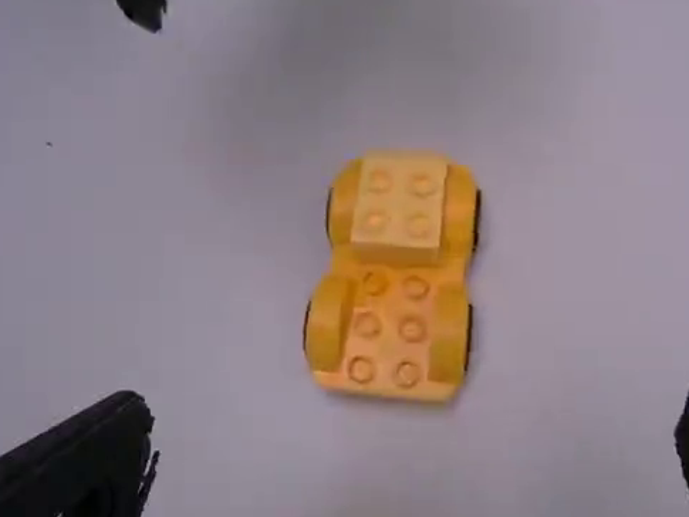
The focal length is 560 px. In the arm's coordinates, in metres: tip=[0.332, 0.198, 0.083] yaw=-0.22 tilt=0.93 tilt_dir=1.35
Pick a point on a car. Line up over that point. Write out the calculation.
Car: at (391, 311)
Where the gripper would land: (419, 464)
Gap right in the picture ≈ -0.010 m
Gap up in the picture ≈ 0.049 m
Picture right, in the arm's axes = (cos(yaw), sin(yaw)) = (cos(-0.22), sin(-0.22)) = (0.976, -0.218)
Picture up, in the arm's axes = (-sin(yaw), cos(yaw)) = (0.218, 0.976)
Move = gap right · picture right + gap up · picture up = -0.010 · (0.976, -0.218) + 0.049 · (0.218, 0.976) = (0.001, 0.050) m
Target = tip + move = (0.332, 0.198) + (0.001, 0.050) = (0.333, 0.248) m
Length of the move = √(0.001² + 0.050²) = 0.050 m
Lined up already (within 0.02 m)? 0.050 ≥ 0.02, so no
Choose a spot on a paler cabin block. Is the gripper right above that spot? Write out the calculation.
Paler cabin block: at (399, 203)
Where the gripper would land: (419, 464)
Gap right in the picture ≈ -0.007 m
Gap up in the picture ≈ 0.085 m
Picture right, in the arm's axes = (cos(yaw), sin(yaw)) = (cos(-0.22), sin(-0.22)) = (0.976, -0.218)
Picture up, in the arm's axes = (-sin(yaw), cos(yaw)) = (0.218, 0.976)
Move = gap right · picture right + gap up · picture up = -0.007 · (0.976, -0.218) + 0.085 · (0.218, 0.976) = (0.012, 0.084) m
Target = tip + move = (0.332, 0.198) + (0.012, 0.084) = (0.344, 0.282) m
Length of the move = √(0.012² + 0.084²) = 0.085 m
Lined up (within 0.02 m)? 0.085 ≥ 0.02, so no
